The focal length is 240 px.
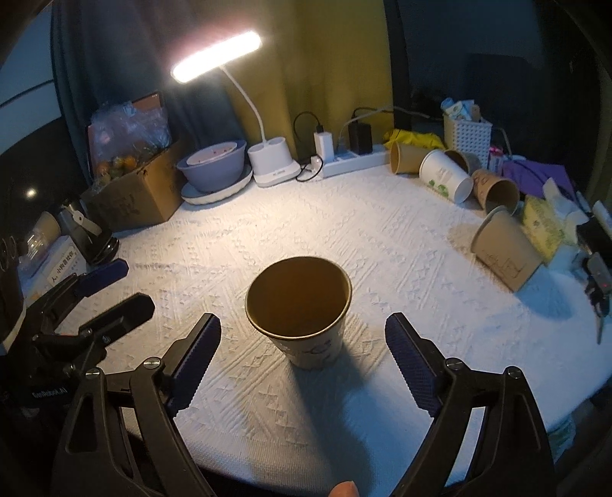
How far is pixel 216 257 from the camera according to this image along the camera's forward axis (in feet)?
1.091

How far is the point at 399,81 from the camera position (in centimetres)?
42.0

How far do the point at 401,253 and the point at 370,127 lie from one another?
0.317m

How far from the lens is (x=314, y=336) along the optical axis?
0.131 m

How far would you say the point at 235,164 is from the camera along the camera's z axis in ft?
1.494

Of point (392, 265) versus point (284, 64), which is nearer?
point (392, 265)

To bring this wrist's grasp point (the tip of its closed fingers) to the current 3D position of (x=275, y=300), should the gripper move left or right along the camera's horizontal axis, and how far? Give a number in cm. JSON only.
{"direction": "left", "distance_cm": 2.3}

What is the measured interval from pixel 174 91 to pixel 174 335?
1.871ft

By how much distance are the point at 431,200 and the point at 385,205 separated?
86 mm

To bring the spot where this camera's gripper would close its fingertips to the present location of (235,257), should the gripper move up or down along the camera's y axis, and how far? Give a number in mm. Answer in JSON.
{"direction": "up", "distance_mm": 27}

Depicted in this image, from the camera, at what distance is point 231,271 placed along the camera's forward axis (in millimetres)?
306

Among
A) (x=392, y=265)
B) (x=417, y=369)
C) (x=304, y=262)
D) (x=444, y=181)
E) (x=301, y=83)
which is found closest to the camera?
(x=417, y=369)

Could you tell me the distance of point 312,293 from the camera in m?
0.195

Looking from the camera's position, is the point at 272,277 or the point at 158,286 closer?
the point at 272,277

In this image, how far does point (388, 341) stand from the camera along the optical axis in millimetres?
111

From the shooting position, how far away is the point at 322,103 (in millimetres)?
451

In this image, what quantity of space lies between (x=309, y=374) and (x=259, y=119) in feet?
1.558

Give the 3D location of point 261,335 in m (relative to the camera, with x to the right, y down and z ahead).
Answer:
(-0.042, 0.086, 0.228)

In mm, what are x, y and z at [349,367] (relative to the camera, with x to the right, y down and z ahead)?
(41, 103, 187)

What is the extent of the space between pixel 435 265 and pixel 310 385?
0.641 ft

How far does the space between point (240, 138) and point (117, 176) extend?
0.999ft

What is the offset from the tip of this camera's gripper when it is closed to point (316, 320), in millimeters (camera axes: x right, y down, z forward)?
(12, 28, 82)

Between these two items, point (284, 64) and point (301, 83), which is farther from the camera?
point (301, 83)

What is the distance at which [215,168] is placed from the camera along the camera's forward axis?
1.404 ft

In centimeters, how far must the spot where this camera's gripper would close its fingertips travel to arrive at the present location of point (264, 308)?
5.5

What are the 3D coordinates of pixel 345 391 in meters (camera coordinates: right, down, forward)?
(0.036, 0.119, 0.171)

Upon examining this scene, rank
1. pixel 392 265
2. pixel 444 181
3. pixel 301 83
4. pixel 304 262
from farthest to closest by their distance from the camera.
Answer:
pixel 301 83 > pixel 444 181 > pixel 392 265 > pixel 304 262
